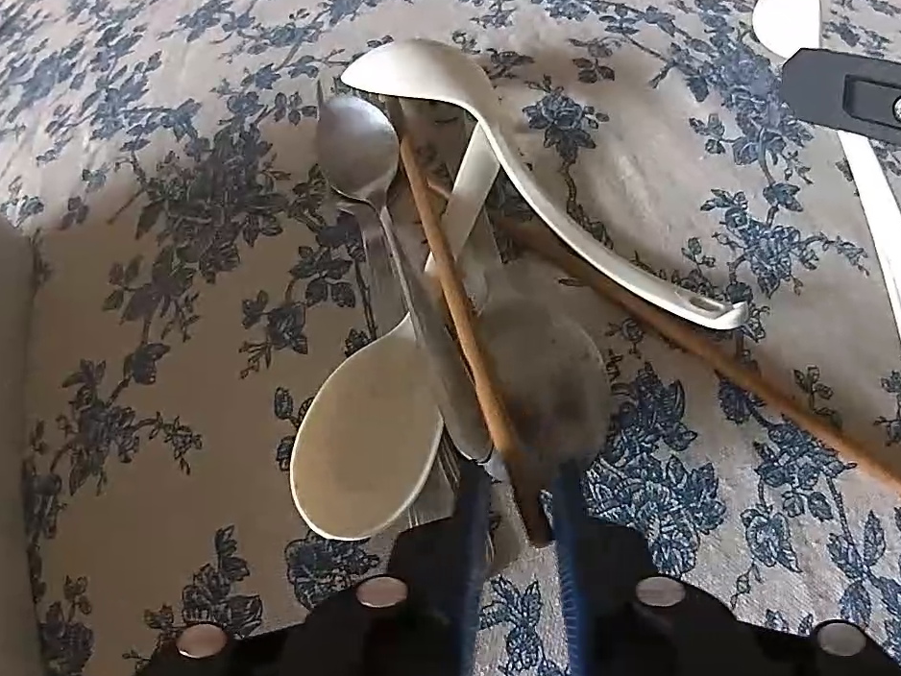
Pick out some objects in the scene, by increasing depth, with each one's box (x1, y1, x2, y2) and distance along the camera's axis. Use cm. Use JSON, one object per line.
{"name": "metal spoon", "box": [289, 96, 491, 540], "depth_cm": 12.8}
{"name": "white plastic spoon", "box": [289, 150, 499, 540], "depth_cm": 12.9}
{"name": "metal spoon", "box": [470, 214, 613, 574], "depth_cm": 15.9}
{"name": "white plastic spoon", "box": [342, 39, 748, 330], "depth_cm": 18.6}

